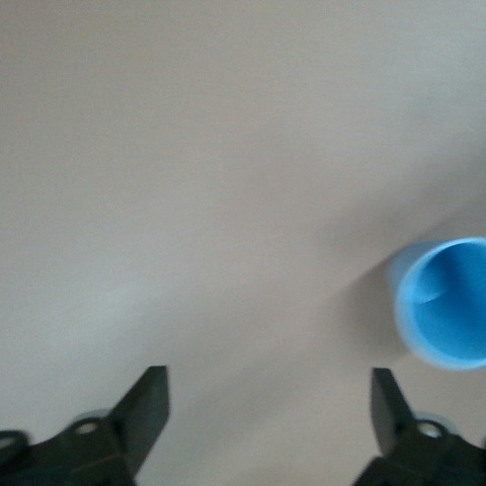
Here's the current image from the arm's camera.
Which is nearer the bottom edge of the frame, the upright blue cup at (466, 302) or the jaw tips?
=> The jaw tips.
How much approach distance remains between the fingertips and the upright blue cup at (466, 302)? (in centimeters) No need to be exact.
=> 16 centimeters.
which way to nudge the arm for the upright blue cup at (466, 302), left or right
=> Right.
